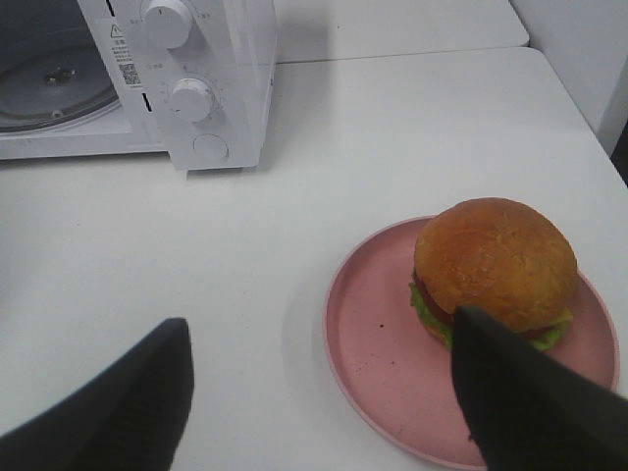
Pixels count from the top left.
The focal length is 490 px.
How far off is pixel 278,121 from whoever took this picture, in m? Round it.

about 0.60 m

camera to the pink plate at 392,333 distance pls
Use m. Round it.

about 0.39 m

What's the distance to pixel 423,198 from the camera position, in m? Round it.

about 0.49 m

Give the depth of pixel 220,105 relative to the camera. Use m. Round it.

about 0.46 m

For this image, determine the depth of pixel 265,376. Use m. Round it.

about 0.38 m

